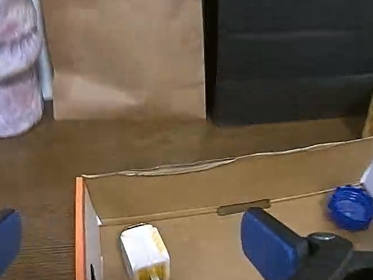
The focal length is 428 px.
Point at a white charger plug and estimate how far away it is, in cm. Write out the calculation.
Position in the image: (145, 257)
Edge pixels: (125, 266), (168, 253)
Apparent span = sqrt((168 - 125)^2 + (266 - 253)^2) = 45 px
Real span ≈ 3.8 cm
Distance from the camera = focal length * real span / apparent span = 428 * 3.8 / 45 = 36.1 cm
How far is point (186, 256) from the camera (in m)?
0.387
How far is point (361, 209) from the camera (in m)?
0.389
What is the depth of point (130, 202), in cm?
41.4
